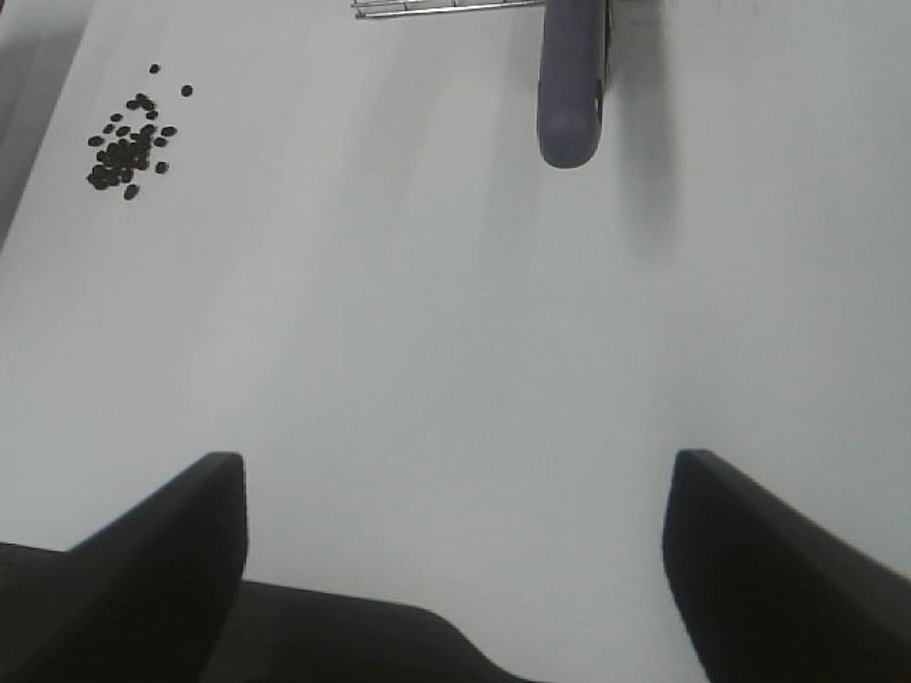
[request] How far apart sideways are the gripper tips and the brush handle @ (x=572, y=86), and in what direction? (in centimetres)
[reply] Right by 5.5 cm
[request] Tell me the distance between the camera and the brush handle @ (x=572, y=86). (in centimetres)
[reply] 30.6 cm
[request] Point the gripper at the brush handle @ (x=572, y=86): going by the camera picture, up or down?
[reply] Up
